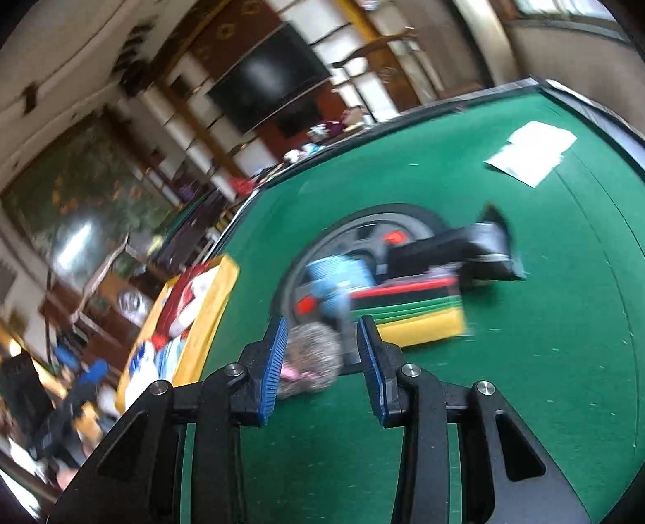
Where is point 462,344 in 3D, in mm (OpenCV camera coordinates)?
(99, 58, 153)

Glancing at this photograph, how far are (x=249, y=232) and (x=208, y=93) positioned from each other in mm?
2571

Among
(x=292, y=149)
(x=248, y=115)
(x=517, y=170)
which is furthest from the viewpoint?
(x=292, y=149)

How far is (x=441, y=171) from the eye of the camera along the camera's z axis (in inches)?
12.00

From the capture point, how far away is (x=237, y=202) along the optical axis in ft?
9.41

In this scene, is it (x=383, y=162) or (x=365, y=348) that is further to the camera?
(x=383, y=162)

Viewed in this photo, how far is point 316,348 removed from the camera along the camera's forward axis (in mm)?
178

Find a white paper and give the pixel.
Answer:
(530, 153)

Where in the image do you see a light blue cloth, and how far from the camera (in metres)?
[335,281], 0.218 metres

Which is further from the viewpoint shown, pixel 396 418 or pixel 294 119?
pixel 294 119

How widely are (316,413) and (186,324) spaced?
258mm

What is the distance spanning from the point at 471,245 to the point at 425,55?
221.3 cm

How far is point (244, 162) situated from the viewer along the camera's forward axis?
2.90 meters

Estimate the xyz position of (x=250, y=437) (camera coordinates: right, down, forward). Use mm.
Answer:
(-67, 166, 192)

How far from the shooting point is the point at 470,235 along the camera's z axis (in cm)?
15.9

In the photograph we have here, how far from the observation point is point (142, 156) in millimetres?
2773

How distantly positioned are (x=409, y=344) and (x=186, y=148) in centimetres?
350.1

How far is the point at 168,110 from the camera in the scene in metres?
2.37

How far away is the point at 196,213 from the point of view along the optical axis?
184.1 centimetres
